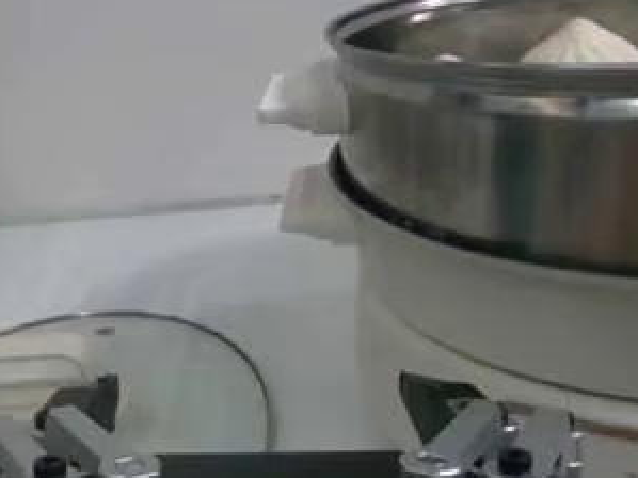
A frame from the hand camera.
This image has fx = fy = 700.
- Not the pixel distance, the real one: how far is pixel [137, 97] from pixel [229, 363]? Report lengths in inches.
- ~13.3 in
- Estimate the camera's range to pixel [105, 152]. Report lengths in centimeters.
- It's 71.5 cm away.
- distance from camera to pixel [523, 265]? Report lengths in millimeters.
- Depth: 270 mm.
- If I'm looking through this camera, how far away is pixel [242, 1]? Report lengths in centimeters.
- The depth is 66.0 cm.
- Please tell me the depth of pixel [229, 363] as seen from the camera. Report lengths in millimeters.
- Close to 477 mm.
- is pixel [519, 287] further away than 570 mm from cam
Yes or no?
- No
